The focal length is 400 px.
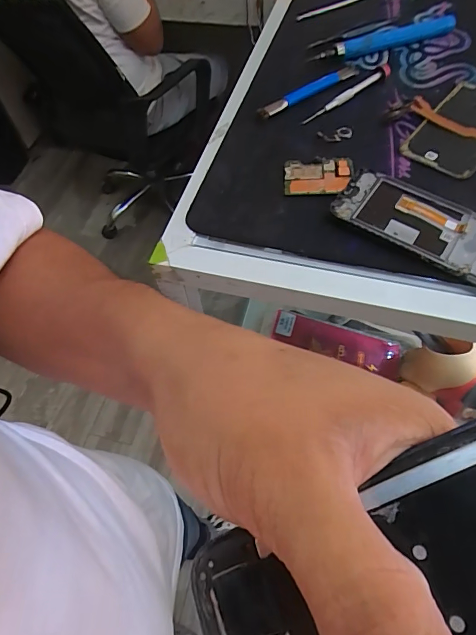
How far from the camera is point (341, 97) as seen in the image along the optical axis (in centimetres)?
44.2

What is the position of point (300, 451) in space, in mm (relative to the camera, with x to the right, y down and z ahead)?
(15, 33, 98)

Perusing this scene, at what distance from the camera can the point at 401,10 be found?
56.1 cm

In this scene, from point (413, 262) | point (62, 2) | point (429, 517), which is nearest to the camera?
point (429, 517)

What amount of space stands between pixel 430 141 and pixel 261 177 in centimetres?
17.5

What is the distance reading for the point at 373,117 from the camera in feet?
1.434

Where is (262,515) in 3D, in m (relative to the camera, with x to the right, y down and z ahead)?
(0.006, 0.046, 0.093)

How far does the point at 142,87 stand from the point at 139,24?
6.72 inches

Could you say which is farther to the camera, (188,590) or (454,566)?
(188,590)

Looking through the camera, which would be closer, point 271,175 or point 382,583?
point 382,583

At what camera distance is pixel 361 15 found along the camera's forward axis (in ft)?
1.814

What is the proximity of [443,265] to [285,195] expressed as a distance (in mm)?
151

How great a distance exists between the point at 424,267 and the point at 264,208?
5.77 inches

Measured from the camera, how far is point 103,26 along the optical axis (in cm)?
118.7

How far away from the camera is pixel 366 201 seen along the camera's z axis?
35.7 centimetres

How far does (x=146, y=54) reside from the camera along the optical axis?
1.357 m

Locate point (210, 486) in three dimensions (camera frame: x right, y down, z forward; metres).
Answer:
(-0.007, 0.045, 0.107)

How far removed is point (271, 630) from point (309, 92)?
1.580ft

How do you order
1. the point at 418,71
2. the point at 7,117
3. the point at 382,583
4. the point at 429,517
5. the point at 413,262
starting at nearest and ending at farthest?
the point at 382,583, the point at 429,517, the point at 413,262, the point at 418,71, the point at 7,117

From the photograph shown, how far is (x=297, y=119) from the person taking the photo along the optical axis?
428 millimetres

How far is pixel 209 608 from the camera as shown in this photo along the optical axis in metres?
0.113

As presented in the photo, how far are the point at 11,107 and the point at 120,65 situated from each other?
1.177 meters

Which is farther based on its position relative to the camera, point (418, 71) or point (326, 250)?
point (418, 71)
